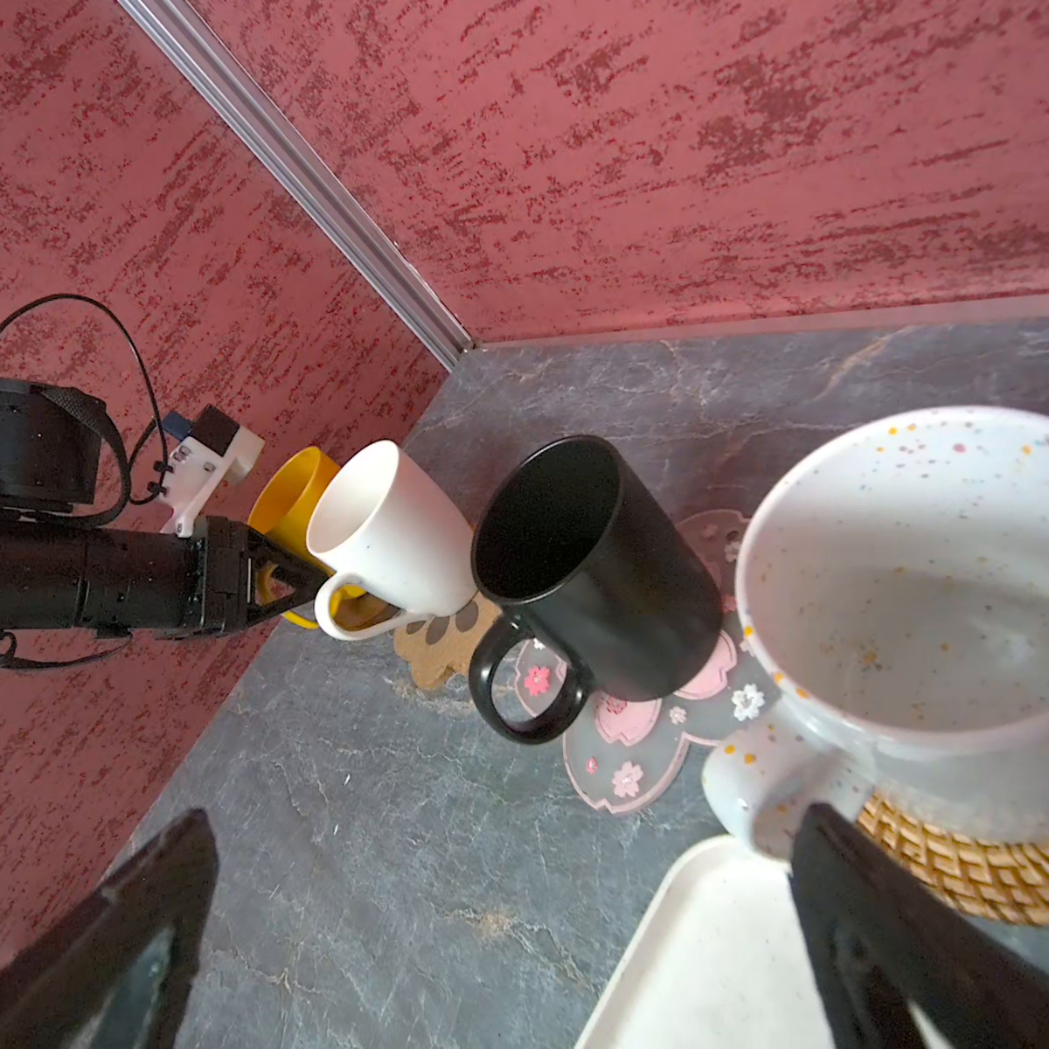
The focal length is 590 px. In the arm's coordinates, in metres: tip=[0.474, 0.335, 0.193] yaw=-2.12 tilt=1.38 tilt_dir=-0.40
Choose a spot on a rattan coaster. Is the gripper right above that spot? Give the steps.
Rattan coaster: pixel (1045, 862)
Where the gripper would land: (832, 1034)
Error right in the picture ≈ 0.075 m
Error up in the picture ≈ 0.027 m
Picture right, in the arm's axes = (cos(yaw), sin(yaw)) = (cos(-2.12), sin(-2.12)) = (-0.522, -0.853)
Picture up, in the arm's axes = (-sin(yaw), cos(yaw)) = (0.853, -0.522)
Move = error right × picture right + error up × picture up = 0.075 × (-0.522, -0.853) + 0.027 × (0.853, -0.522) = (-0.016, -0.078) m
Goal = tip + move = (0.474, 0.335) + (-0.016, -0.078) = (0.458, 0.257) m
Distance to move = √((-0.016)² + (-0.078)²) = 0.080 m
Lined up (within 0.02 m)? 0.080 ≥ 0.02, so no
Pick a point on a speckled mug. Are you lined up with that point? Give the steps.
Speckled mug: pixel (964, 618)
Where the gripper would land: (832, 1034)
Error right in the picture ≈ 0.095 m
Error up in the picture ≈ 0.098 m
Picture right, in the arm's axes = (cos(yaw), sin(yaw)) = (cos(-2.12), sin(-2.12)) = (-0.522, -0.853)
Picture up, in the arm's axes = (-sin(yaw), cos(yaw)) = (0.853, -0.522)
Move = error right × picture right + error up × picture up = 0.095 × (-0.522, -0.853) + 0.098 × (0.853, -0.522) = (0.034, -0.132) m
Goal = tip + move = (0.474, 0.335) + (0.034, -0.132) = (0.508, 0.203) m
Distance to move = √(0.034² + (-0.132)²) = 0.136 m
Lined up (within 0.02 m)? 0.136 ≥ 0.02, so no
